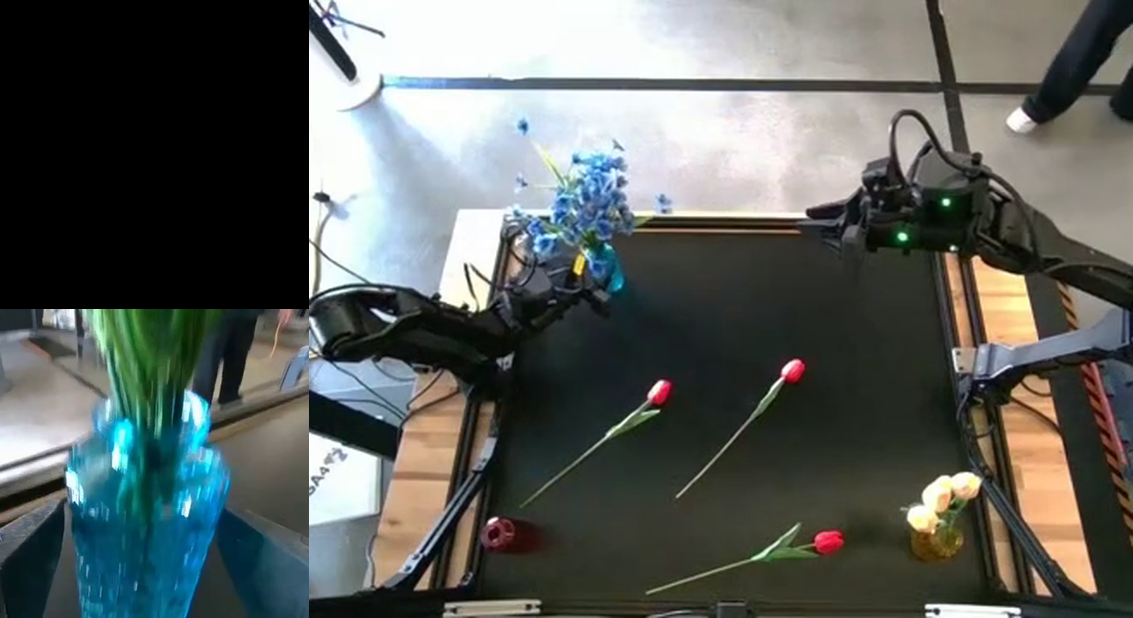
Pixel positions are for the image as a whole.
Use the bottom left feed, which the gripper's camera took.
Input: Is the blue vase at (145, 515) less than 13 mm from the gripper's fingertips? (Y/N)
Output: N.
